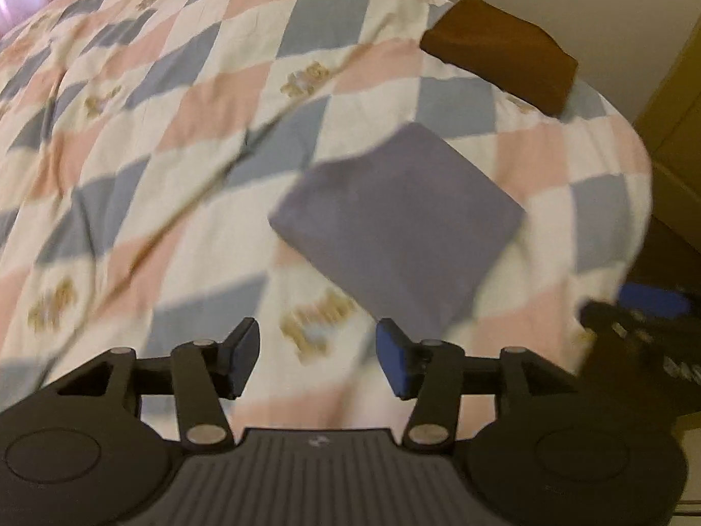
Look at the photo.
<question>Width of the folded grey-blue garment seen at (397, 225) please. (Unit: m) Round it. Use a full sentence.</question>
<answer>The width of the folded grey-blue garment seen at (397, 225) is 0.21 m.</answer>
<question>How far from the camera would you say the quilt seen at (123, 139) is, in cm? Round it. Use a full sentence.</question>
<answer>The distance from the camera to the quilt seen at (123, 139) is 51 cm.</answer>
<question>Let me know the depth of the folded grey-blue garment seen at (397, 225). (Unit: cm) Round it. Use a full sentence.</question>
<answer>In this image, the depth of the folded grey-blue garment seen at (397, 225) is roughly 38 cm.</answer>
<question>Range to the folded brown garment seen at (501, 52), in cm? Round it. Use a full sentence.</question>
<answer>The distance from the camera to the folded brown garment seen at (501, 52) is 53 cm.</answer>
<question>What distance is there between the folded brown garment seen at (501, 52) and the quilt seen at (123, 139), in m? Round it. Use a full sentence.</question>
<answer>The 3D distance between the folded brown garment seen at (501, 52) and the quilt seen at (123, 139) comes to 0.61 m.</answer>
